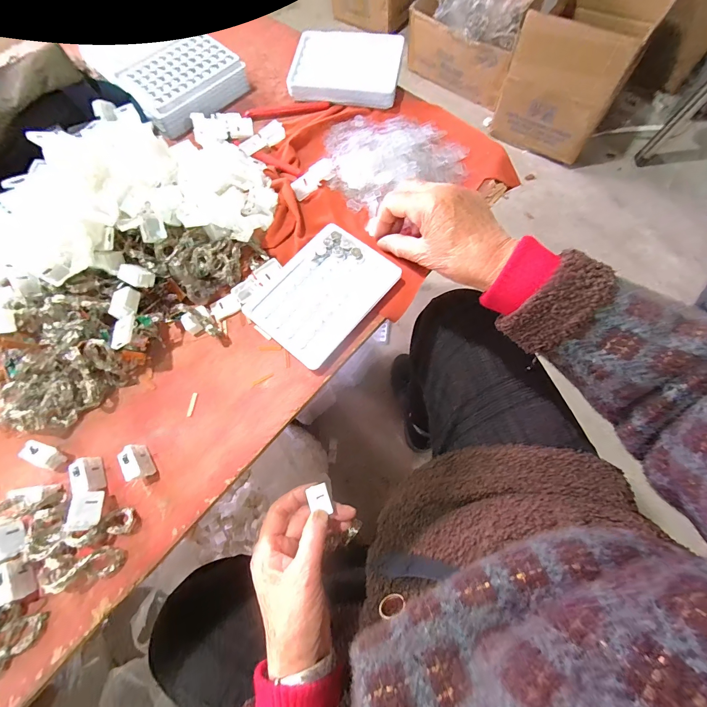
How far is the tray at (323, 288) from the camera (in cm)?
32.2
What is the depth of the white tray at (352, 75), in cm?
41.6
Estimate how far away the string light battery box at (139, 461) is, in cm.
27.8
